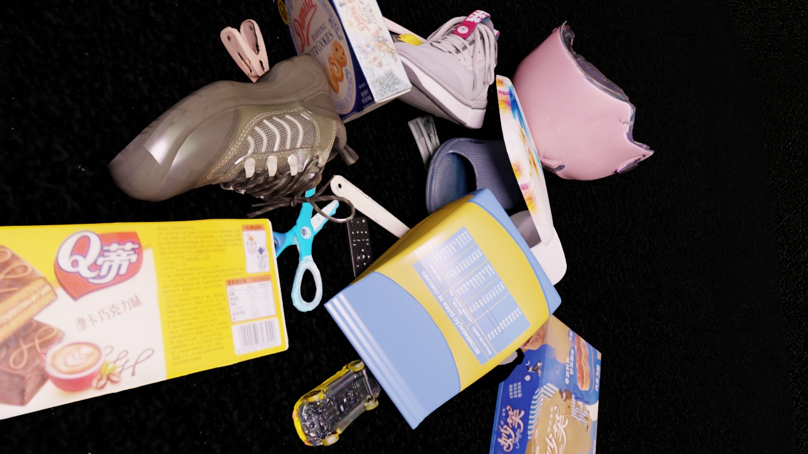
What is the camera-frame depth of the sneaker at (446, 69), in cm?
64.3
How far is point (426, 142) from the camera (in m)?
0.721
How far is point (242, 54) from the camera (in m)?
0.535
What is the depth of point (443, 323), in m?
0.549
